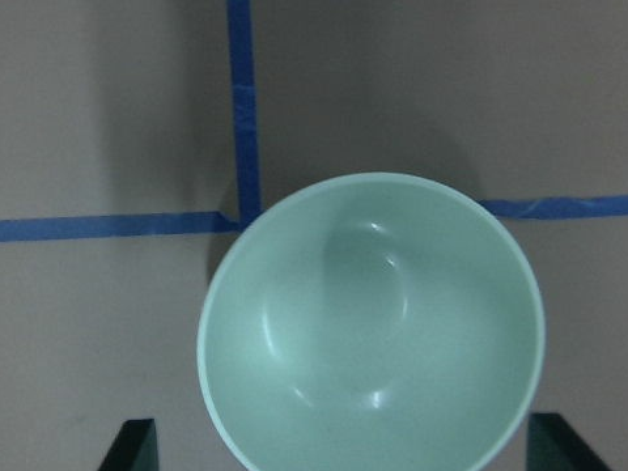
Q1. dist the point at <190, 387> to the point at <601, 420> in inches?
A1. 8.2 inches

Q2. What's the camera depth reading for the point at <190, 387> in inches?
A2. 11.2 inches

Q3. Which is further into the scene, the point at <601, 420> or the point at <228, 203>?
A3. the point at <601, 420>

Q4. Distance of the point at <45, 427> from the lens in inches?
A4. 11.0 inches

